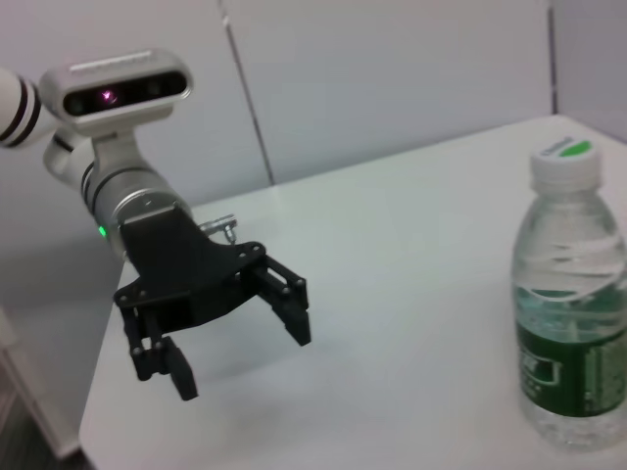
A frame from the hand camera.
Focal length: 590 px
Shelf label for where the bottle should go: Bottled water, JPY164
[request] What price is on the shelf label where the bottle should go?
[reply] JPY164
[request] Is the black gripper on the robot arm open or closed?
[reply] It is open
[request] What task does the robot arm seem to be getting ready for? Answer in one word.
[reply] Grasping
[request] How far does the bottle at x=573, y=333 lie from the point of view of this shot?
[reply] 30.4 cm
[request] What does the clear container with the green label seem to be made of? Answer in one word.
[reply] Plastic
